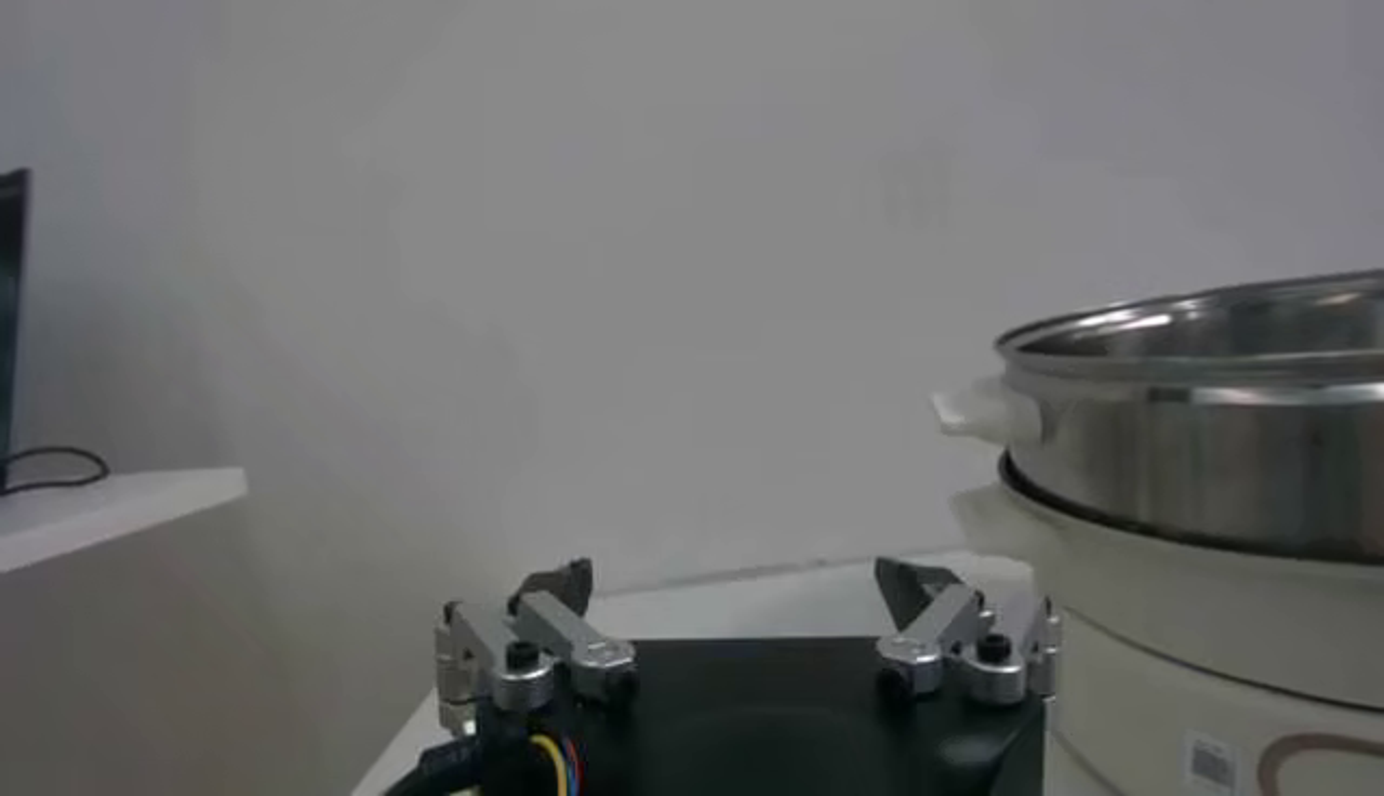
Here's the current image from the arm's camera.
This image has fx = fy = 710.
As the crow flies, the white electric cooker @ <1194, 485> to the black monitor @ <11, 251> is 801 millimetres.
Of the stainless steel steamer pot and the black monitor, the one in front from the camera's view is the stainless steel steamer pot.
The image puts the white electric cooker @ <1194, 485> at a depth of 256 millimetres.
